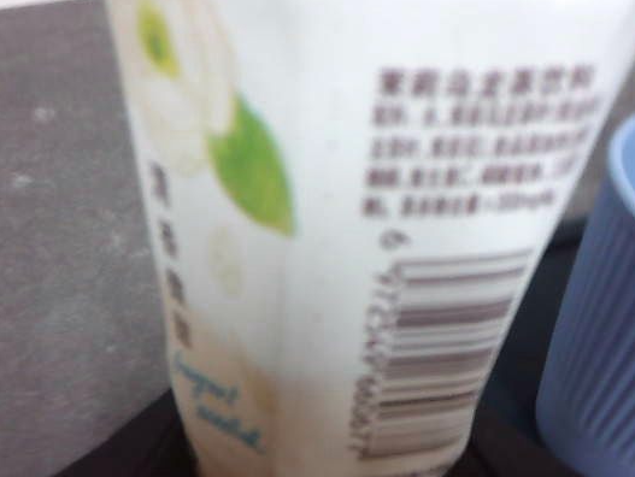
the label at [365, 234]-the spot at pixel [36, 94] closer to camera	The label at [365, 234].
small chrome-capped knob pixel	Not in the image.
